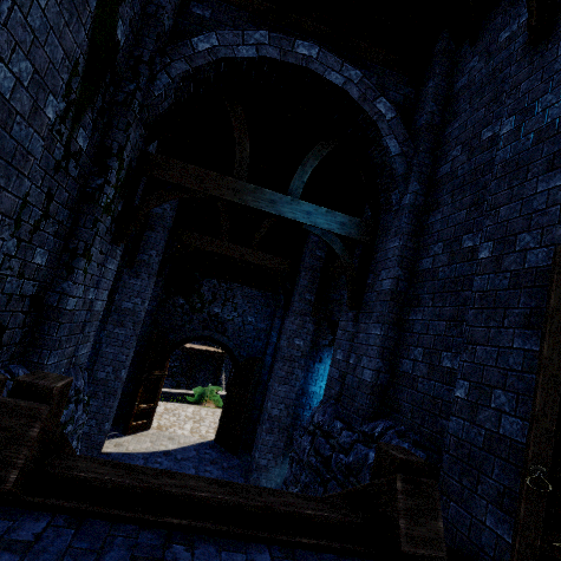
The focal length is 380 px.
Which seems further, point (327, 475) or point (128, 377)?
point (128, 377)

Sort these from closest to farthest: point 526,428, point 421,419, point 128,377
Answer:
1. point 526,428
2. point 421,419
3. point 128,377

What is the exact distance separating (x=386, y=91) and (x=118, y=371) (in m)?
9.86

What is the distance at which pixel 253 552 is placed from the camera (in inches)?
107

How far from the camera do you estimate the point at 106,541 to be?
2446 millimetres

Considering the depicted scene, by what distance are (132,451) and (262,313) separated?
651cm

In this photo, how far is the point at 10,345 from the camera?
443 centimetres

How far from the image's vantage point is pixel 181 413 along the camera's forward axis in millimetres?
17184

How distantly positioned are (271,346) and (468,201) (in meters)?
10.8

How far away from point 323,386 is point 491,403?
367 inches

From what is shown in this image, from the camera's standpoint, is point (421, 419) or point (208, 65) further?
point (208, 65)

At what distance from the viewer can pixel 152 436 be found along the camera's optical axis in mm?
13362

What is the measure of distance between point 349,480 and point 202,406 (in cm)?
1645

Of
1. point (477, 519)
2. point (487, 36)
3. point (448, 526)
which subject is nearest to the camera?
point (477, 519)

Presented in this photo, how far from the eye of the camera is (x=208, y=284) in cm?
1493

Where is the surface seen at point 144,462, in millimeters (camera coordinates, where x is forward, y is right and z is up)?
(11086, -3936, -5267)

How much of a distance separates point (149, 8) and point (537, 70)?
17.4ft

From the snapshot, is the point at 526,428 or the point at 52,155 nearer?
the point at 526,428

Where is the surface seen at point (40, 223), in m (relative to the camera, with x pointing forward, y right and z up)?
(4.32, -2.72, 0.64)

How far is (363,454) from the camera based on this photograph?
5066 mm

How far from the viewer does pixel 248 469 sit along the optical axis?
12.1 metres

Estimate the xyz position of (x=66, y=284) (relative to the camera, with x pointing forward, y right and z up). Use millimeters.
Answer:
(5073, -2846, -45)

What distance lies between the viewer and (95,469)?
284cm
